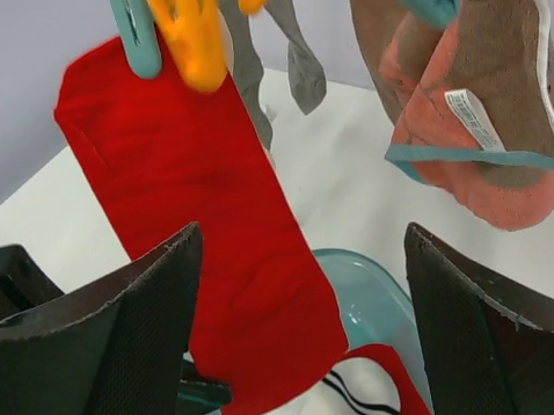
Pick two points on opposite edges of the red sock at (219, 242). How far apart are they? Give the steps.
Actual size ≈ 19.9 cm
Edge pixels: (112, 39), (298, 393)
Size in pixels = √((298 - 112)² + (393 - 39)²) = 400 px
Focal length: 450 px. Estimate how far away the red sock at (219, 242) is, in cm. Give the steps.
Depth = focal length · actual size / size in pixels = 450 · 19.9 / 400 = 22.4 cm
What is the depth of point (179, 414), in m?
0.208
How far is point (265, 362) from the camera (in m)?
0.228
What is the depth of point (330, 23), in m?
0.738
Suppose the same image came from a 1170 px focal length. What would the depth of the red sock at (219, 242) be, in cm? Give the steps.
Depth = focal length · actual size / size in pixels = 1170 · 19.9 / 400 = 58.2 cm
